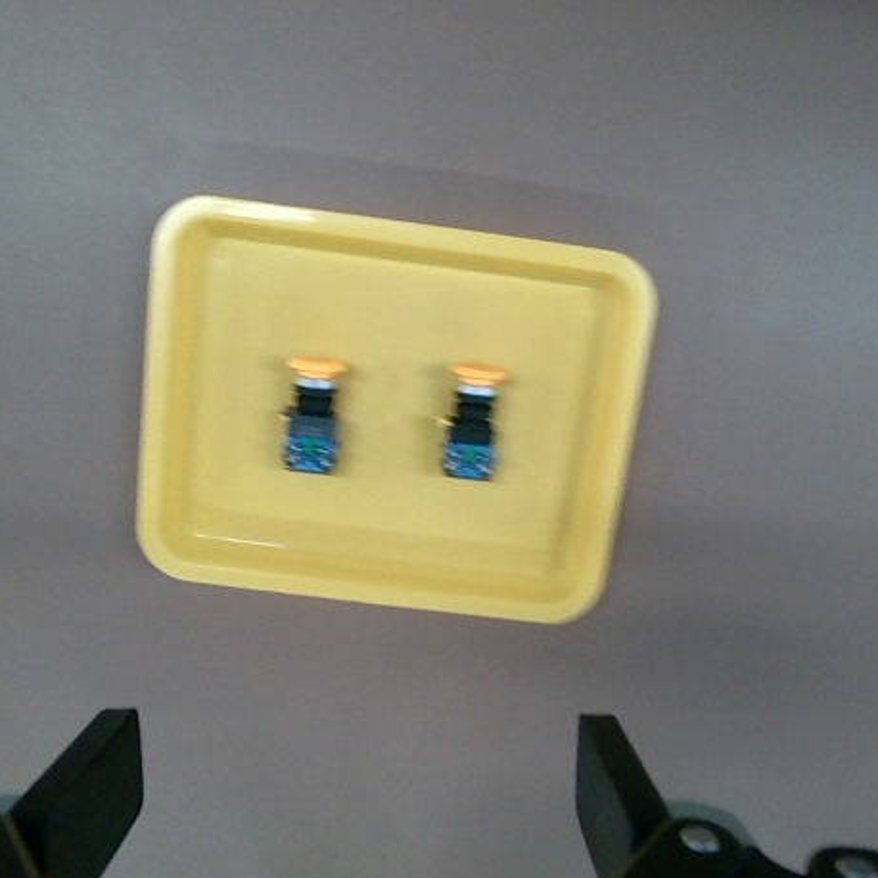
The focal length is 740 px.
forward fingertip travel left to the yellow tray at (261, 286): 0.371 meters
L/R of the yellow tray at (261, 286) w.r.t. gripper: left
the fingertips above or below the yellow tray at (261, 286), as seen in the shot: below
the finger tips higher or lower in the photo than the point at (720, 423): lower
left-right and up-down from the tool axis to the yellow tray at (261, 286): 0.094 meters left; 0.141 meters up
